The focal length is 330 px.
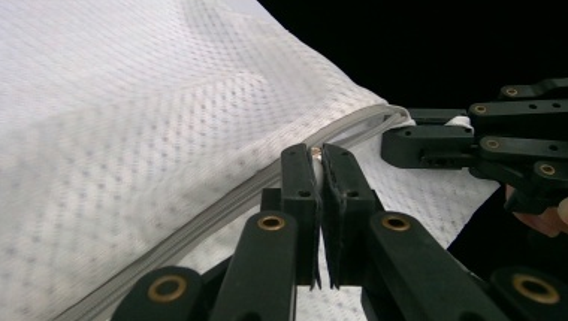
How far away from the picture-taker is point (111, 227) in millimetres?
97

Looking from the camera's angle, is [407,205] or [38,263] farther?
[407,205]

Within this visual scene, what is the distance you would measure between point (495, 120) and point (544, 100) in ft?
0.10

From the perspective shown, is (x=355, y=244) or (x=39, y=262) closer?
(x=355, y=244)

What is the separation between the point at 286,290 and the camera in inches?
2.09

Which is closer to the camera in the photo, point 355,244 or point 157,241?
point 355,244

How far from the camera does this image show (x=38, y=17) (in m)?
0.16

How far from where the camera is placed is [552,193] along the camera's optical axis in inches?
5.91

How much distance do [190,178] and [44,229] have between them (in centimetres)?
5.0

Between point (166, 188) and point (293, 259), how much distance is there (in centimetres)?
6.9

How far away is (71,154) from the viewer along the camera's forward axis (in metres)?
0.13

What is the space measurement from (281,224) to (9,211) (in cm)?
9.4

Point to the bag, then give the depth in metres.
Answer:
[114, 109], 0.151 metres

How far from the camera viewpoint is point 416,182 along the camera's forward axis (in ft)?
0.61

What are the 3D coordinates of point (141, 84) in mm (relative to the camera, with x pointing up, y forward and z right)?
(41, 171, -76)

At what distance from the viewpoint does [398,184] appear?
0.18m

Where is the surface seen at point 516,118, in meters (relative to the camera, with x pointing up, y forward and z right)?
(0.023, 0.173, 0.125)

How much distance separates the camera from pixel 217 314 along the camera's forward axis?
0.05 m
